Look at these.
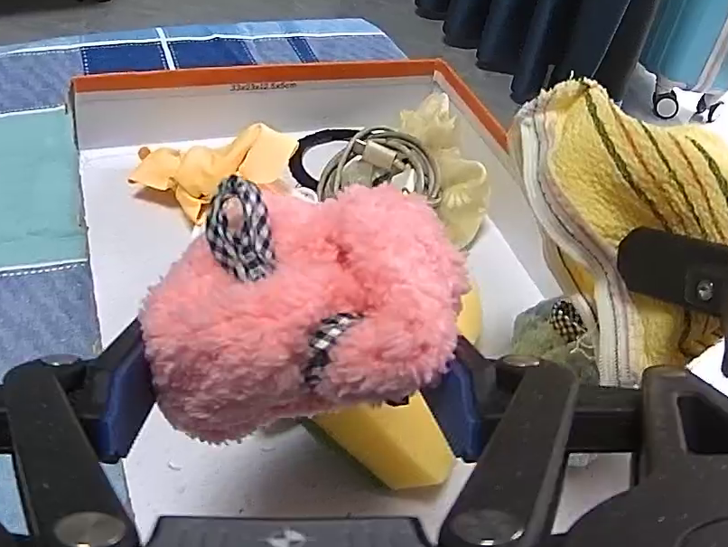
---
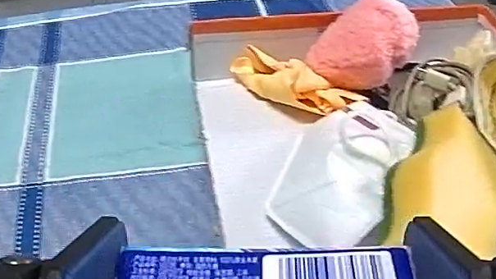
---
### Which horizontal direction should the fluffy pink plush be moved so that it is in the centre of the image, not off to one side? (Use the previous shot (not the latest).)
right

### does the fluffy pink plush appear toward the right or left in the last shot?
right

